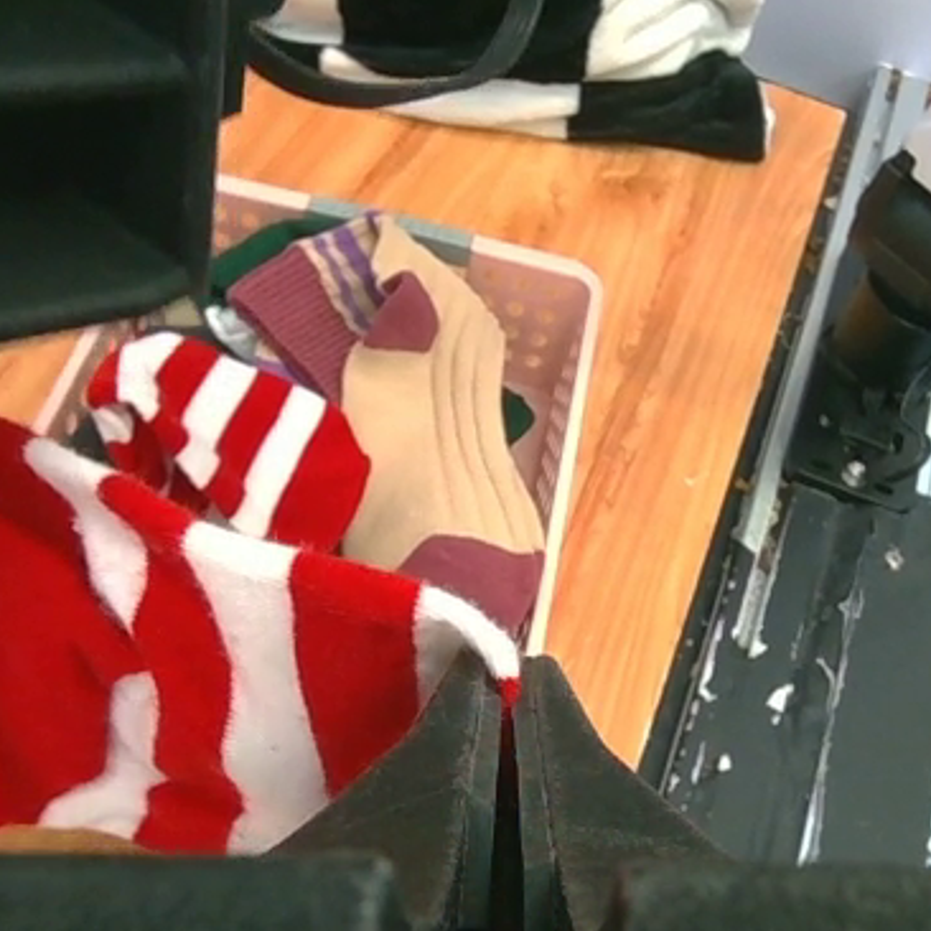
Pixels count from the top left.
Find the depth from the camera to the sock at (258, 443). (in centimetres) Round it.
That's 41 centimetres.
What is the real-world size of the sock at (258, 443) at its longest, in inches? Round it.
I'd put the sock at (258, 443) at 4 inches.
